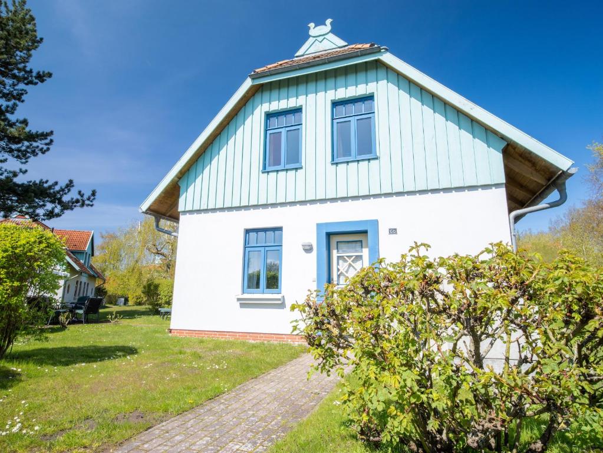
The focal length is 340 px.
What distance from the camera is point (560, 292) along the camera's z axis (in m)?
2.14

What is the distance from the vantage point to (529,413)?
224 centimetres

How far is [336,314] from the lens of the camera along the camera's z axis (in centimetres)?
281

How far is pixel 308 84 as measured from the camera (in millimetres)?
9766

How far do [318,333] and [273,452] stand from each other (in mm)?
1045

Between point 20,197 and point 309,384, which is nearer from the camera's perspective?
point 309,384

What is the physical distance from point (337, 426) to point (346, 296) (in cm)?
150

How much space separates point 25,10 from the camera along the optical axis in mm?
13672

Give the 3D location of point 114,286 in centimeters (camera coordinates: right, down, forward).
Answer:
(-1936, 620, 3506)

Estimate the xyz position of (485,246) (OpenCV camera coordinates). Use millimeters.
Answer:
(4083, 438, 7512)

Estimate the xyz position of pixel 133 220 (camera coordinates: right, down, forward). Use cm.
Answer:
(-1865, -69, 3756)

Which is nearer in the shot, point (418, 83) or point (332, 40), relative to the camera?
point (418, 83)

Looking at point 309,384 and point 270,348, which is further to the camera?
point 270,348

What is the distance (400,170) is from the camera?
845 cm

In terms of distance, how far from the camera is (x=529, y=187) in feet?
29.8

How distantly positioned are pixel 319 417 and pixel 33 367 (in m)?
5.40

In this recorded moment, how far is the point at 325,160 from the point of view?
911cm

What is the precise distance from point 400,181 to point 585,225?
26.4 m

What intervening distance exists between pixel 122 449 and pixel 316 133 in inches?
318

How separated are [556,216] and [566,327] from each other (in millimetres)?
40777

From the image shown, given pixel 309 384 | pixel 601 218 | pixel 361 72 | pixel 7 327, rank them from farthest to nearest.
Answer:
pixel 601 218, pixel 361 72, pixel 7 327, pixel 309 384

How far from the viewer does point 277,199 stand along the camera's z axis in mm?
9367

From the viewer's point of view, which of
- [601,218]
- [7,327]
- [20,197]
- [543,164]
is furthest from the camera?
[601,218]
